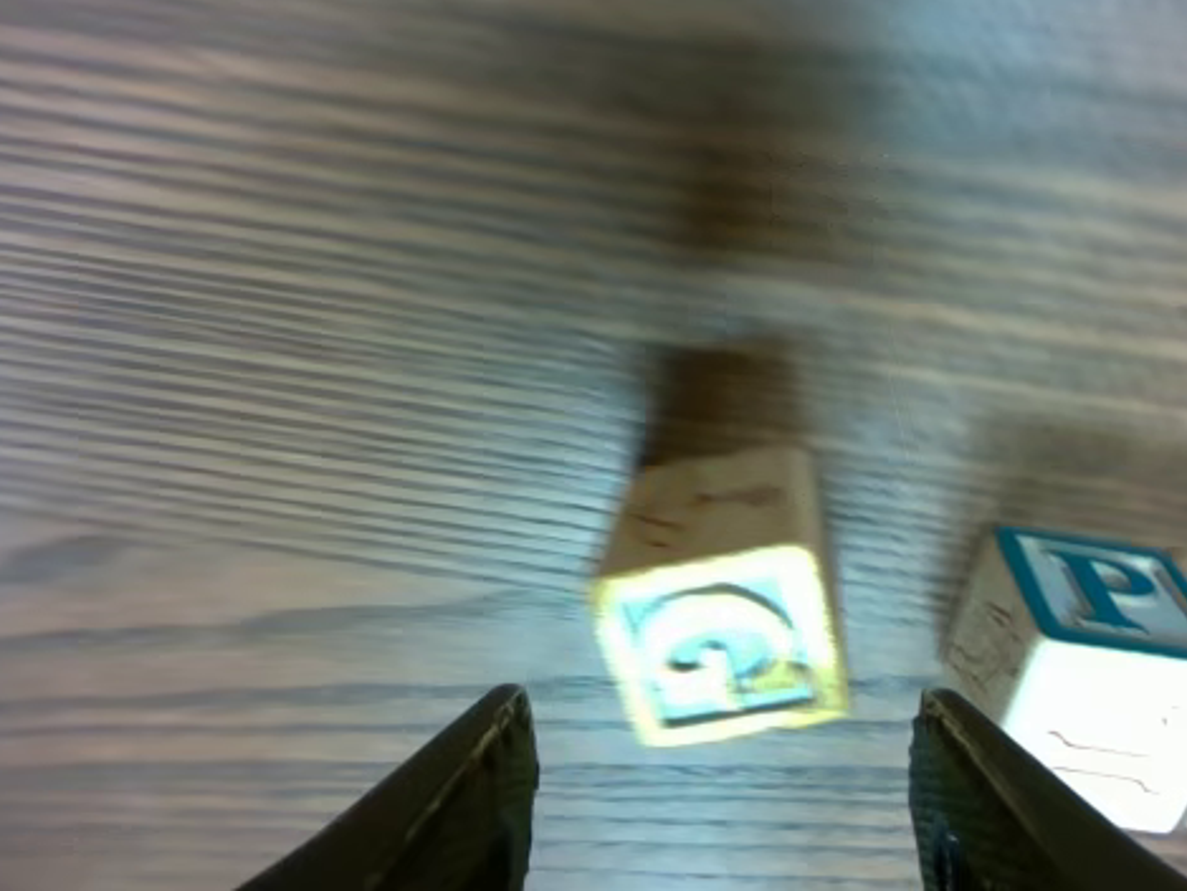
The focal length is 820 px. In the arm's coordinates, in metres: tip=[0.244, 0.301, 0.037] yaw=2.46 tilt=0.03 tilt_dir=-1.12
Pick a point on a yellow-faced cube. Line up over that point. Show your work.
Yellow-faced cube: at (712, 591)
Spot straight below the gripper: (721, 657)
Offset right in the picture ≈ -0.002 m
Offset up in the picture ≈ 0.010 m
Picture right, in the arm's axes = (cos(yaw), sin(yaw)) = (cos(2.46), sin(2.46)) = (-0.777, 0.630)
Picture up, in the arm's axes = (-sin(yaw), cos(yaw)) = (-0.630, -0.777)
Move = offset right * picture right + offset up * picture up = -0.002 * (-0.777, 0.630) + 0.010 * (-0.630, -0.777) = (-0.005, -0.009) m
New position = tip + move = (0.244, 0.301) + (-0.005, -0.009) = (0.239, 0.292) m
Length of the move = sqrt((-0.005)^2 + (-0.009)^2) = 0.010 m
Lined up before moving (within 0.02 m)? 0.010 < 0.02, so yes
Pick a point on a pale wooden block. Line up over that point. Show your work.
Pale wooden block: at (1094, 659)
Spot straight below the gripper: (721, 657)
Offset right in the picture ≈ 0.048 m
Offset up in the picture ≈ 0.001 m
Picture right, in the arm's axes = (cos(yaw), sin(yaw)) = (cos(2.46), sin(2.46)) = (-0.777, 0.630)
Picture up, in the arm's axes = (-sin(yaw), cos(yaw)) = (-0.630, -0.777)
Move = offset right * picture right + offset up * picture up = 0.048 * (-0.777, 0.630) + 0.001 * (-0.630, -0.777) = (-0.038, 0.029) m
New position = tip + move = (0.244, 0.301) + (-0.038, 0.029) = (0.206, 0.330) m
Length of the move = sqrt((-0.038)^2 + 0.029^2) = 0.048 m
Lined up before moving (within 0.02 m)? 0.048 >= 0.02, so no
